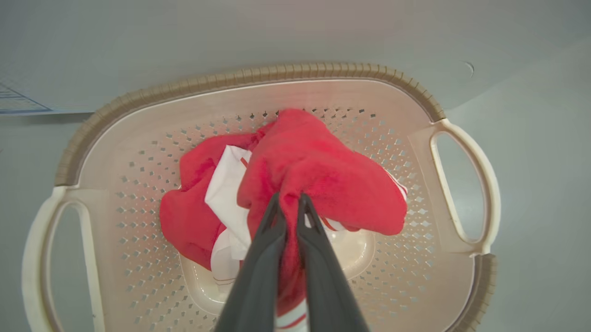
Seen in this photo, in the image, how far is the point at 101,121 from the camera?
0.14m

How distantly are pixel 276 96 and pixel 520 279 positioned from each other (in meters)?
0.43

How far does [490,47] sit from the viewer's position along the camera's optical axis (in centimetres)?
19.9

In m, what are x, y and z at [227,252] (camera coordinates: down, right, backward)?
(0.078, -0.059, -0.202)

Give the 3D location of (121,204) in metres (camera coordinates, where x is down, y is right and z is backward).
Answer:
(0.031, -0.133, -0.173)

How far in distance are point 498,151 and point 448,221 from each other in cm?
28.7

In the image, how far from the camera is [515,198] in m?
0.35

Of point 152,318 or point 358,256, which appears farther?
point 358,256

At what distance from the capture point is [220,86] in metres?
0.16

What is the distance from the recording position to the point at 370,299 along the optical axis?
22.2cm

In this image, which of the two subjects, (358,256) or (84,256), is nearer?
(84,256)

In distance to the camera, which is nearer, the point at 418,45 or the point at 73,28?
the point at 73,28

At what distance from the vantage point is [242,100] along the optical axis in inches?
7.13

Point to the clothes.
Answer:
[318,170]

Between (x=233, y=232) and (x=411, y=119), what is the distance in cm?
17.5

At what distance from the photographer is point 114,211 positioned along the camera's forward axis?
0.17 metres

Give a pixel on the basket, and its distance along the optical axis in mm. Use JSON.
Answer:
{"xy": [415, 151], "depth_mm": 202}

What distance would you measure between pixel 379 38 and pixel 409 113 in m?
0.07

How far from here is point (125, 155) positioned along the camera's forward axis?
16.6 cm
